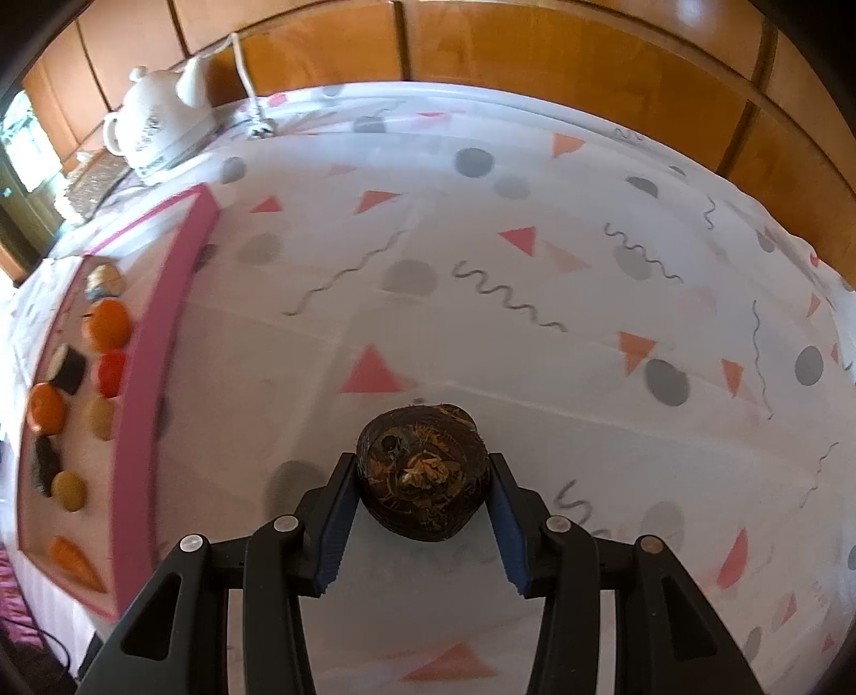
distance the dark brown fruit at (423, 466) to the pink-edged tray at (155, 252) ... 27.9 centimetres.
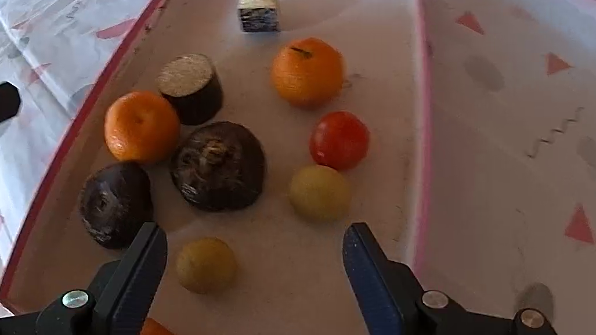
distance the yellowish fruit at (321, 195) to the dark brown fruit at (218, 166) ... 4.8 centimetres.
